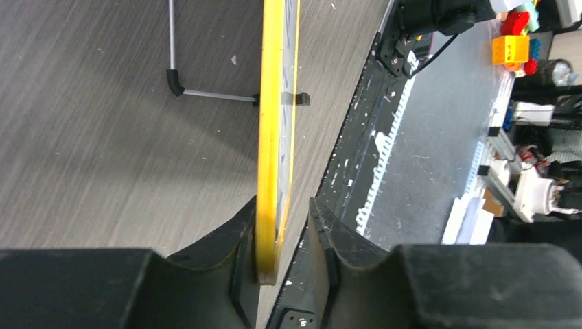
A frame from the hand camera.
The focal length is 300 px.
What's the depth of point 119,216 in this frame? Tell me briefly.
The depth at point 119,216 is 28.0 cm.
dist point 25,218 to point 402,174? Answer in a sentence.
The segment joining point 25,218 and point 402,174 has a length of 53.7 cm.
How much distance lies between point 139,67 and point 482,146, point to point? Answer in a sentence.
Measured point to point, point 139,67 and point 482,146 are 82.6 cm apart.
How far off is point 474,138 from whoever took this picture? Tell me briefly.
The image puts point 474,138 at a depth of 74.8 cm.
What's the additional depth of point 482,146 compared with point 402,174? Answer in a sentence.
From the camera, point 482,146 is more distant than point 402,174 by 22.2 cm.
